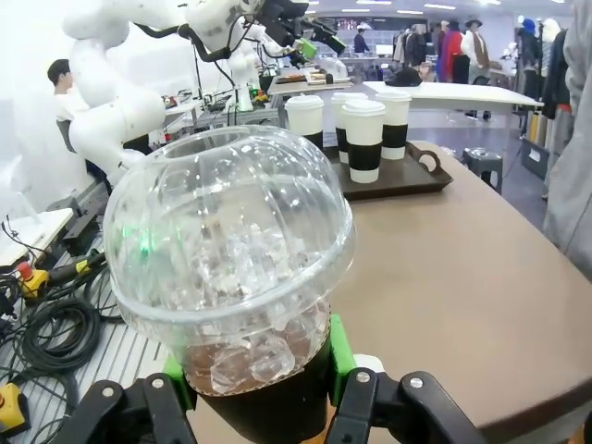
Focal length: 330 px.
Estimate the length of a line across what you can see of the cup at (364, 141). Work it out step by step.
True size ≈ 7.0 cm
Opposite edges: (347, 141), (381, 141)
Apparent size = 381 - 347 = 34 px
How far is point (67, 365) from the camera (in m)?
0.487
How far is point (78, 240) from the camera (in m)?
0.818
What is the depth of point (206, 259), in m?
0.089
